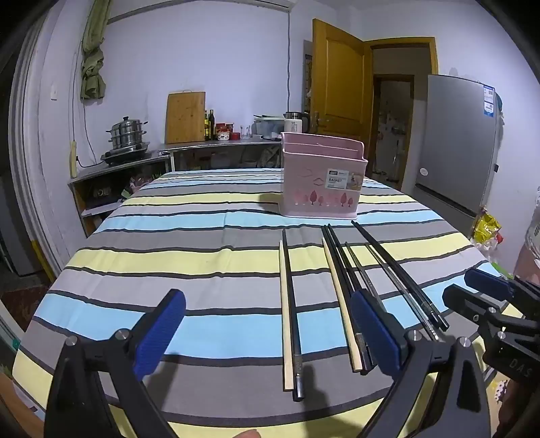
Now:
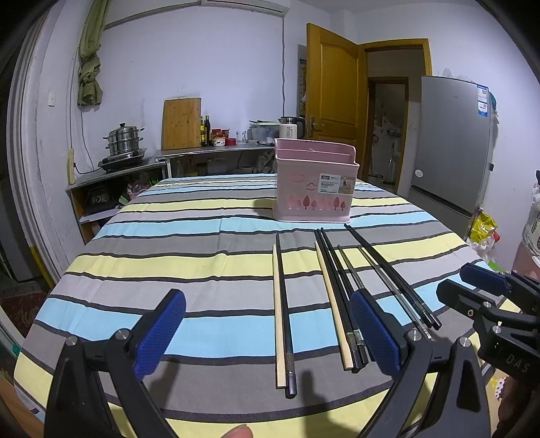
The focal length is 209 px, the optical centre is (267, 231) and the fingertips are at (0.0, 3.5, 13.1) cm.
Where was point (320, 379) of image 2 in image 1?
[328, 381]
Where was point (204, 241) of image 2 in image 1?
[208, 236]
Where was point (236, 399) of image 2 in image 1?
[242, 401]
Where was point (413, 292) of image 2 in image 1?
[422, 292]
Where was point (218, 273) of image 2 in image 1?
[223, 269]
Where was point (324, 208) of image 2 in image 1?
[331, 204]
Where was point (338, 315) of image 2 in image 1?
[346, 315]
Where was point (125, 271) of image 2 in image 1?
[126, 266]
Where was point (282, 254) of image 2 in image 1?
[289, 250]
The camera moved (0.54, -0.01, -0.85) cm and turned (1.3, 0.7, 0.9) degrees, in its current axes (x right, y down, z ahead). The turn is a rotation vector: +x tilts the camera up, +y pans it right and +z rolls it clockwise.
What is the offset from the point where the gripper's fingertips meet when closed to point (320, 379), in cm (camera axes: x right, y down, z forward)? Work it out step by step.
In image 1: (328, 381)
Lens distortion: too large to triangulate
Depth ≈ 12.6 cm
Right of the camera ≈ 4.0 cm
Down from the camera ≈ 11.4 cm
Offset = (right, down, depth) − fingertips = (4.0, 11.4, 12.6) − (0.0, 3.5, 13.1) = (4.0, 7.9, -0.5) cm
Would closing now pinch that exact spot? no
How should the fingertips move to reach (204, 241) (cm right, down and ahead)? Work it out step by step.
In image 1: (208, 236)
Lens distortion: small
With the camera's turn undone = (208, 236) rotated by (-1.3, -0.7, -0.9) degrees = (205, 242)
Disparity in x = 205 − 204 = 1 px, too small to triangulate
Depth ≈ 30.0 cm
Right of the camera ≈ -9.3 cm
Down from the camera ≈ 1.5 cm
Offset = (right, down, depth) − fingertips = (-9.3, 1.5, 30.0) − (0.0, 3.5, 13.1) = (-9.3, -2.0, 16.9) cm
Would closing now pinch that exact spot? no
